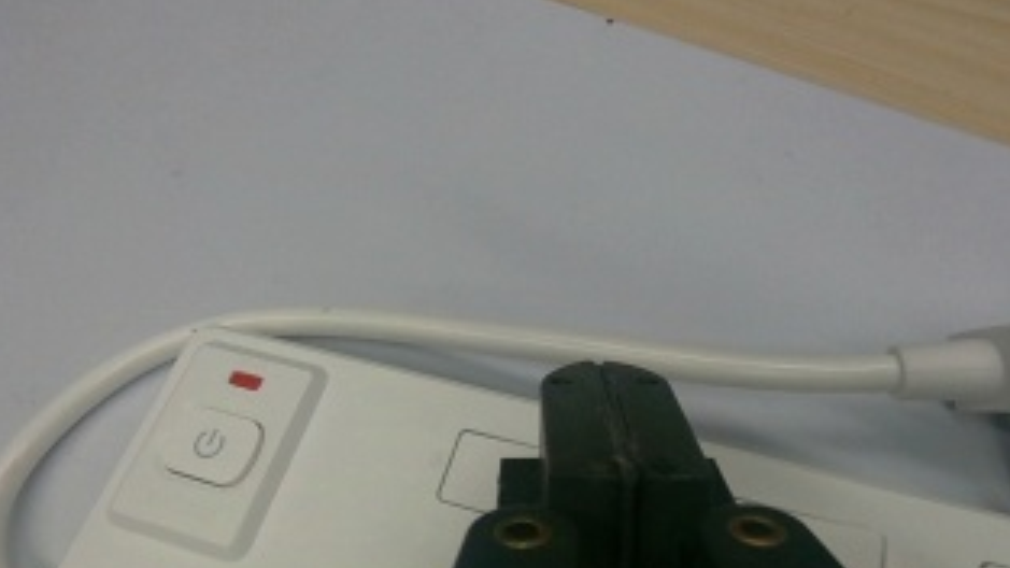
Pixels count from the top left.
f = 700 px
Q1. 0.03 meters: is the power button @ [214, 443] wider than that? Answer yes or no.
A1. No.

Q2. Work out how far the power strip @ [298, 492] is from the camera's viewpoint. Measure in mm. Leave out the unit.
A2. 125

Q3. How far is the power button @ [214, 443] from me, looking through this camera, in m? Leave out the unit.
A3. 0.129

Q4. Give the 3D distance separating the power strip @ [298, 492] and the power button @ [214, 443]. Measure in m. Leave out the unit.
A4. 0.019

